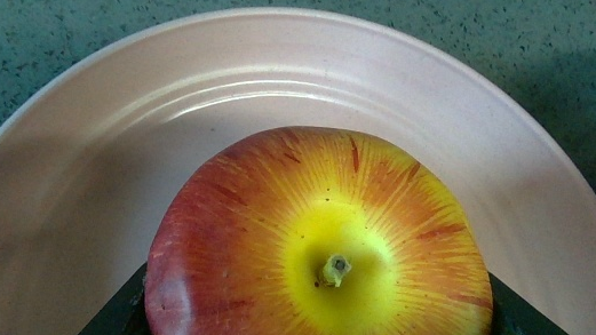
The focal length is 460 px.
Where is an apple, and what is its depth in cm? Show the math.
Location: (319, 303)
Opposite edges: (146, 281), (487, 281)
Apparent size = 487 - 146 = 341 px
Actual size ≈ 5.9 cm
Depth = focal length * actual size / apparent size = 460 * 5.9 / 341 = 8.0 cm
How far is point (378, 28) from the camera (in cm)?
15.5
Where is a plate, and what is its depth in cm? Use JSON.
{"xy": [47, 223], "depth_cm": 13.3}
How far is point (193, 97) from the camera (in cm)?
15.3
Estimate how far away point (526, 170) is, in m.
0.149
